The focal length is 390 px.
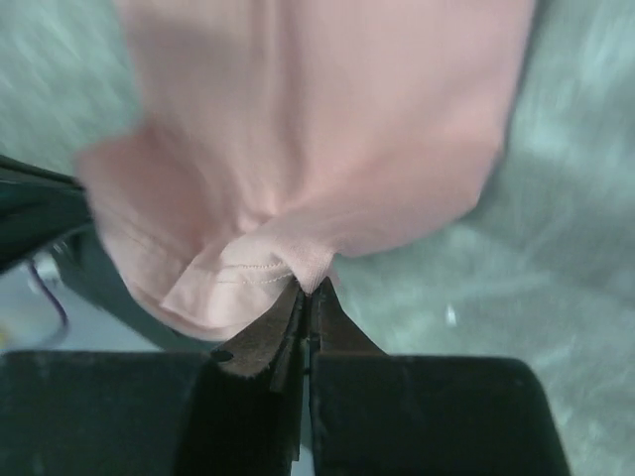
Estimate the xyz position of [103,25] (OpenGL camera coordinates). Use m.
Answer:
(-0.142, 0.135, -0.248)

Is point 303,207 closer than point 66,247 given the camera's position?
Yes

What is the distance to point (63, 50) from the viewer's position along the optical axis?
10.95 inches

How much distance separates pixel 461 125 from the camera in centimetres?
16.8

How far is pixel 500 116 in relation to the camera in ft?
0.516

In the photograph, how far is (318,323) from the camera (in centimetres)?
9.5

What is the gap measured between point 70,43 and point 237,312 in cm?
24.1

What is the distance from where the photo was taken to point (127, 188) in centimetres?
23.0

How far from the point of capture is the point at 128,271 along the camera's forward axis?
20.6 centimetres

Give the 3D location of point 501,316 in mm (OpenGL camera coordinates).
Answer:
(89, -41, -196)

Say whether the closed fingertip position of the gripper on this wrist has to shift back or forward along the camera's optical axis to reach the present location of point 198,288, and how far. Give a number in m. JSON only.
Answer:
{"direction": "forward", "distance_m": 0.036}

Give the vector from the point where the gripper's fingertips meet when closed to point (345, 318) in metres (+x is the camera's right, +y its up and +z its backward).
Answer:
(0.010, -0.003, 0.050)

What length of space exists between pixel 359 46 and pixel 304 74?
1.24 inches

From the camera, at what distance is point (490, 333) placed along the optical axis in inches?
7.98

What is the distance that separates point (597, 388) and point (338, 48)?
203mm

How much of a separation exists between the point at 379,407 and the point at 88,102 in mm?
336

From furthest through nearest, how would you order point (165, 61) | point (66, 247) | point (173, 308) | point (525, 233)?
point (66, 247) → point (165, 61) → point (173, 308) → point (525, 233)

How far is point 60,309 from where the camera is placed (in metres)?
0.479

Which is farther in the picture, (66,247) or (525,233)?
(66,247)

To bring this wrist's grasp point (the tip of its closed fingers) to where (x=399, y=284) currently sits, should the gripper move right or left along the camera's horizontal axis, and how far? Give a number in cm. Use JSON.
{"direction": "right", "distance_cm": 4.7}

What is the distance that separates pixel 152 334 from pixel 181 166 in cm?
20.8

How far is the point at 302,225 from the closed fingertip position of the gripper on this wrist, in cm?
6.3

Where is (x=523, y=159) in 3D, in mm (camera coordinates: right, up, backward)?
(82, 32, -161)

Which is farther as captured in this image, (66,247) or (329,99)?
(66,247)

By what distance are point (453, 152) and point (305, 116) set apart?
2.99 inches

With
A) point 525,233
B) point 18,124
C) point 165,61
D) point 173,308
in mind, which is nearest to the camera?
point 525,233

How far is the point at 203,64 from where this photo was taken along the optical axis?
216 mm
